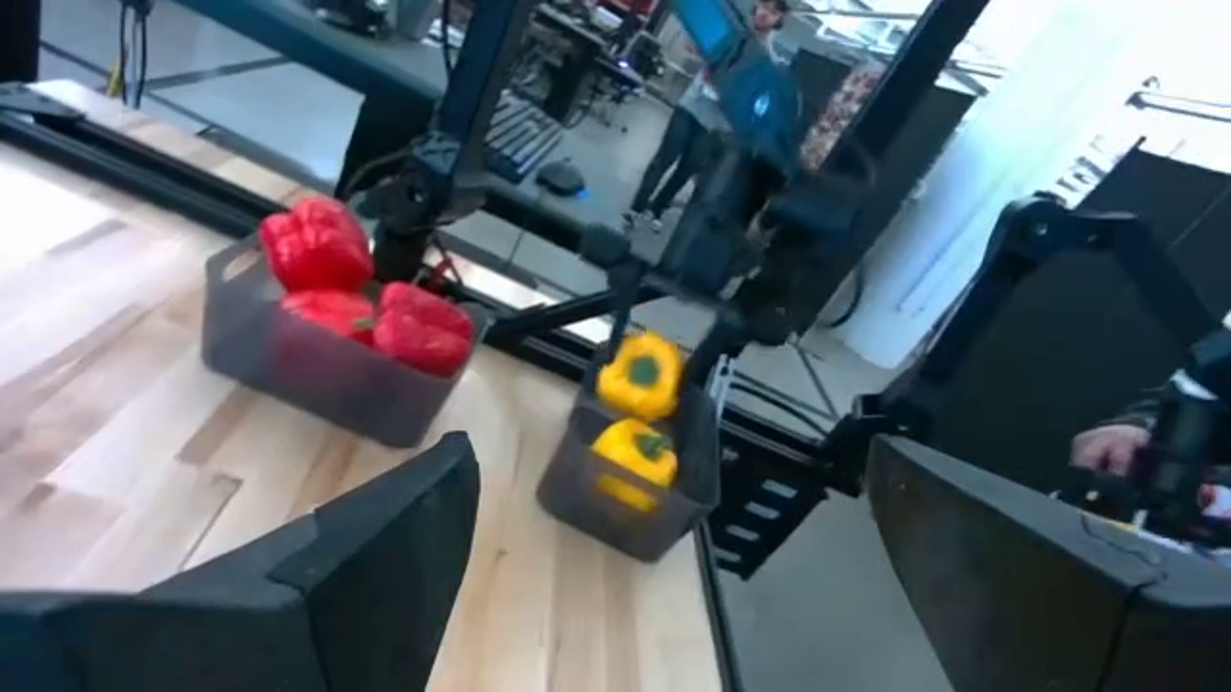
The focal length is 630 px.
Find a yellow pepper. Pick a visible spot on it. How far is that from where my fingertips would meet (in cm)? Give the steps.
Where the fingertips would meet: pixel (678, 462), depth ≈ 11.0 cm
Yellow pepper: pixel (639, 377), depth ≈ 55.9 cm
Forward = object depth - fingertip depth = 55.9 - 11.0 = 44.9 cm
Right of the fingertips ≈ 0.7 cm
Down from the fingertips ≈ 0.3 cm
Distance = √(forward² + right² + down²) = √(44.9² + 0.7² + 0.3²) = 44.9 cm
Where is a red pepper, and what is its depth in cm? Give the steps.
Position in the image: (314, 241)
Edge pixels: (269, 265), (362, 234)
Size in pixels = √((362 - 269)² + (265 - 234)²) = 98 px
Physical size ≈ 7.3 cm
Distance from the camera = focal length × physical size / size in pixels = 630 × 7.3 / 98 = 46.9 cm
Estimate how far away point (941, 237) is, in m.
4.439
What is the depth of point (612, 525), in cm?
51.7
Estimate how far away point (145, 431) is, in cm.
39.9
